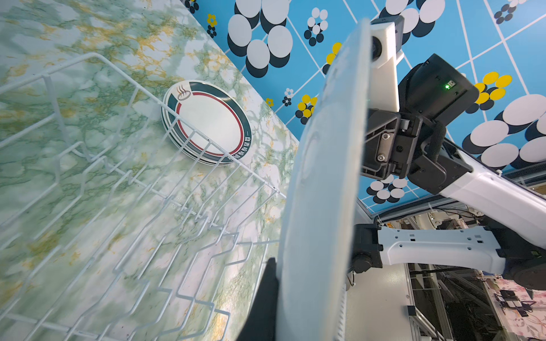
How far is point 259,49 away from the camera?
0.590 meters

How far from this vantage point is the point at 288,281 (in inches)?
2.50

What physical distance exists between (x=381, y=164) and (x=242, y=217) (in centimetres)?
28.7

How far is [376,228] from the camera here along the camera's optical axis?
1.478 feet

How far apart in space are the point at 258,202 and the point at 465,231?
413 millimetres

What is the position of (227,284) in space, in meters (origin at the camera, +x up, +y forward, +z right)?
(-0.197, 0.316, -0.096)

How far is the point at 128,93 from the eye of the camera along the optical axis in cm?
33.0

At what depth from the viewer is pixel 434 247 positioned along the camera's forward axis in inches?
14.58

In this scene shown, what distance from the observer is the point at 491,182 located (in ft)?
0.861

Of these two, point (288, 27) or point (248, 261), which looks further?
point (288, 27)

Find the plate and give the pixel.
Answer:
(319, 191)

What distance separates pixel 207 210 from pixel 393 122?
315 millimetres

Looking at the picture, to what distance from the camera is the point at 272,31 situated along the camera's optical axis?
55.3 cm

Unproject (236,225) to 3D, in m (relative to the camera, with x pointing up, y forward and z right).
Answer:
(-0.123, 0.372, -0.095)

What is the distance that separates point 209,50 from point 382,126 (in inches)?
20.52

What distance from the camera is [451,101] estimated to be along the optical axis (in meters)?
0.231

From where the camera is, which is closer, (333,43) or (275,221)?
(275,221)

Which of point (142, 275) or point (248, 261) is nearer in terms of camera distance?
point (142, 275)
